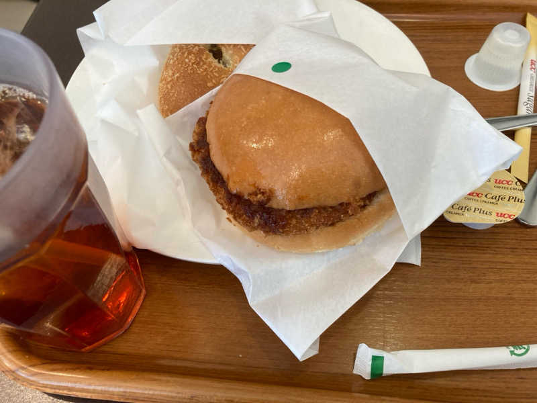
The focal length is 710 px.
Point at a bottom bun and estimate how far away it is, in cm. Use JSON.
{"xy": [333, 232], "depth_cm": 36.3}
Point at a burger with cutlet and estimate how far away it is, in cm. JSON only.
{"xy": [288, 168], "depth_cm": 34.7}
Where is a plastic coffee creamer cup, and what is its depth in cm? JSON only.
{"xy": [489, 203], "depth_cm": 38.4}
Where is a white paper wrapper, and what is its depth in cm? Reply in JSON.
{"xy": [392, 117], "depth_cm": 34.5}
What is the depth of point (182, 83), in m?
0.411
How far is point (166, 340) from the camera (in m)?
0.363
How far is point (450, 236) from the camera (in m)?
0.389
